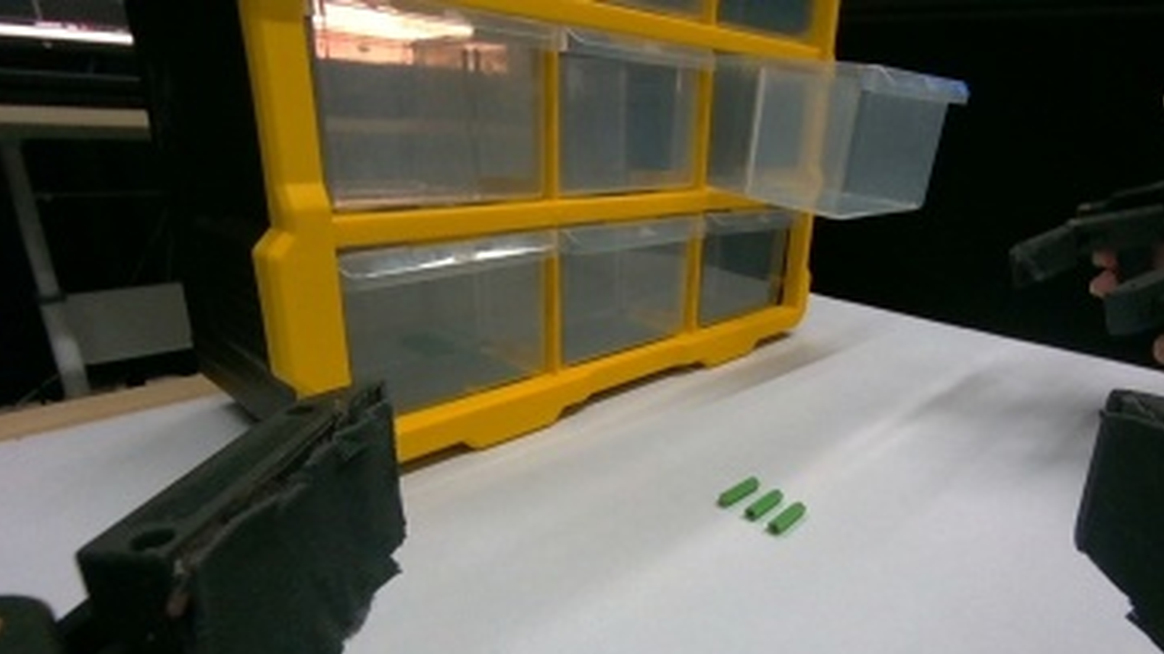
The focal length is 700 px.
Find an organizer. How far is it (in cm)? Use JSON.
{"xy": [494, 246], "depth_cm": 33.4}
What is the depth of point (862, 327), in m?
0.61
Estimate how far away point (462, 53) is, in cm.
30.4
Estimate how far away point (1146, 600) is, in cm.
8.2
